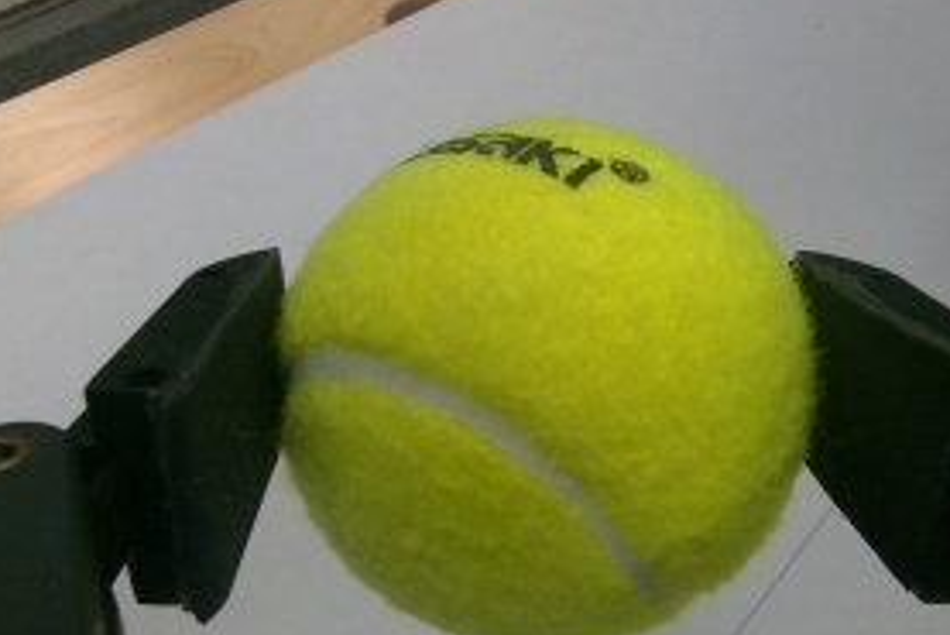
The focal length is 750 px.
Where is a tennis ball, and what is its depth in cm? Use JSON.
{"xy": [543, 324], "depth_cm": 7.7}
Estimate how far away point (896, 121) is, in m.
0.36
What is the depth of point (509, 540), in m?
0.08
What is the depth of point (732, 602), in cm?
22.2
